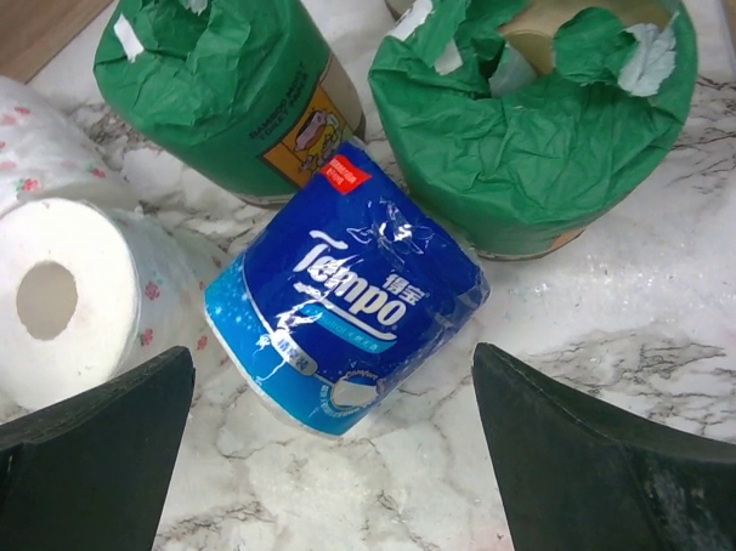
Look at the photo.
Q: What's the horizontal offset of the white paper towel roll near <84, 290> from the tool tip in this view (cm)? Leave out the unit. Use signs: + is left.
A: 12.2
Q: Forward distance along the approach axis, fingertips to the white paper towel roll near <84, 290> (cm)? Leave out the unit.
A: 6.9
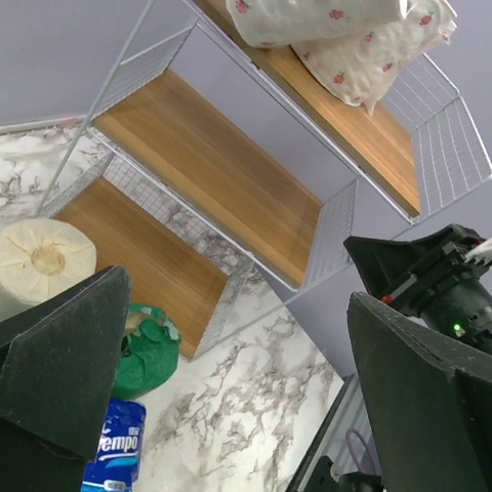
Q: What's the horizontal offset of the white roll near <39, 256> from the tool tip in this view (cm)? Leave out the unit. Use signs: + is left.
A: 22.7
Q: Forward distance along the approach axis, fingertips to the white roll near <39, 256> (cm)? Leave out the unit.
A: 19.7
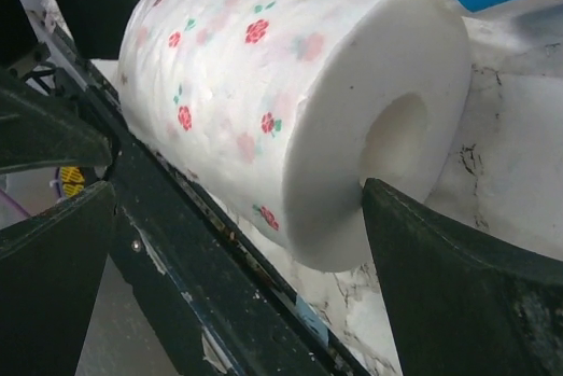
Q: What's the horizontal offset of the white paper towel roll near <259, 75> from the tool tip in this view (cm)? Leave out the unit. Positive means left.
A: -0.8
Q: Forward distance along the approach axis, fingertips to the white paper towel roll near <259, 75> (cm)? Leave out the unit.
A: 1.1
